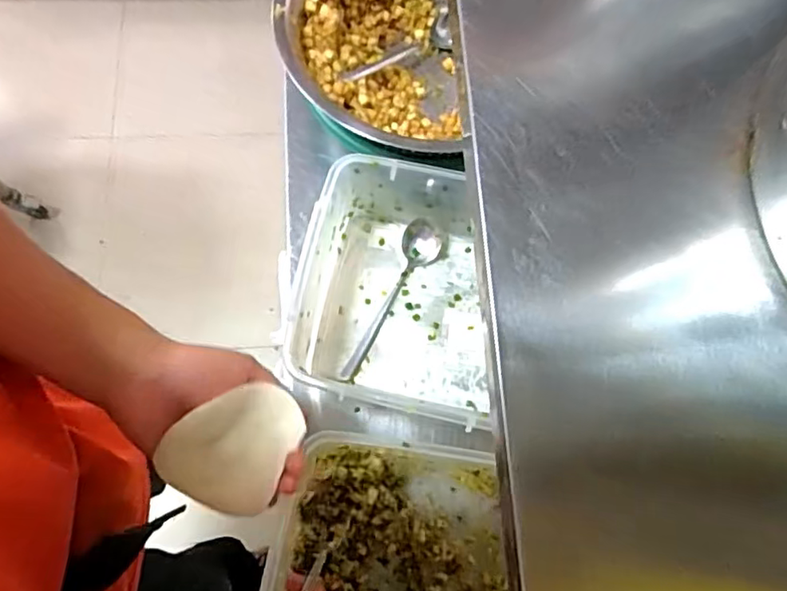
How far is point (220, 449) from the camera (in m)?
0.404
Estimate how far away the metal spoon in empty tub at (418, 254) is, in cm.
64.8
